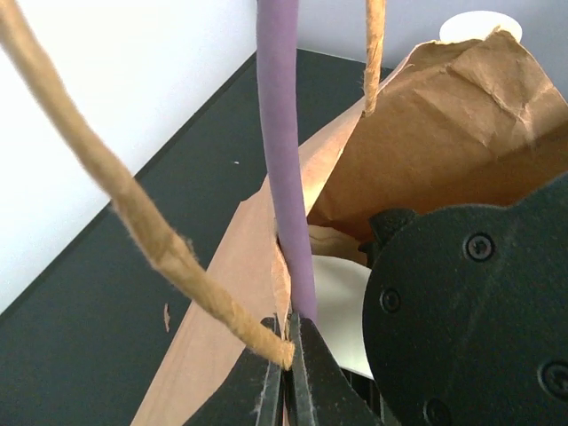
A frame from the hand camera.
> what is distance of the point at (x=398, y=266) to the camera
8.8 centimeters
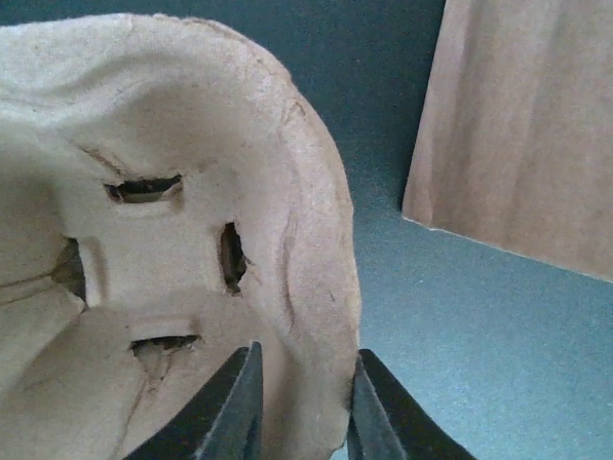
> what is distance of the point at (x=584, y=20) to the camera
7.4 centimeters
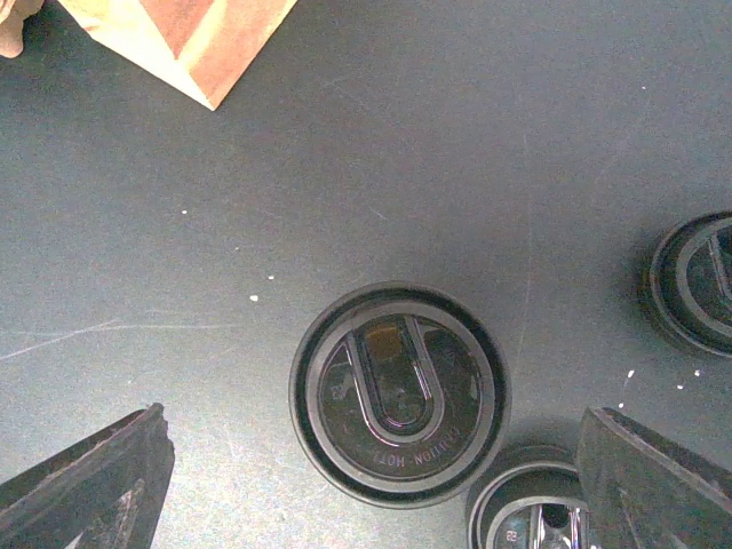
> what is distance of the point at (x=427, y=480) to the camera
16.2 centimeters
